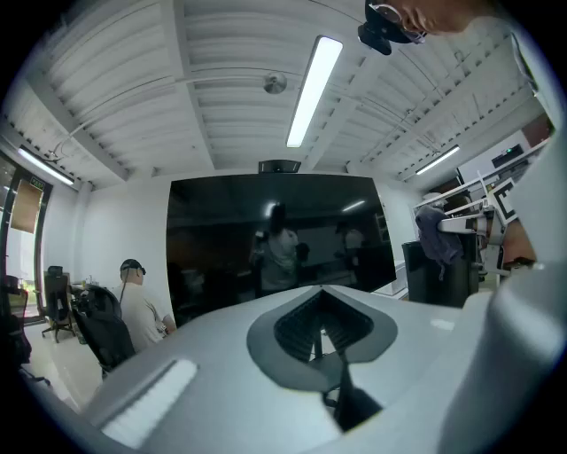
Question: distance camera the point at (236, 129)
Give it in meters. Round it.
Answer: 1.7

Question: distance camera the point at (313, 138)
Give it in meters. Round it.
Answer: 2.0

Question: distance camera the point at (304, 149)
Give it in meters. Round it.
Answer: 2.2

Question: distance camera the point at (259, 121)
Give it in meters. Round it.
Answer: 1.6

Question: distance camera the point at (324, 132)
Give it in meters. Round it.
Answer: 1.9

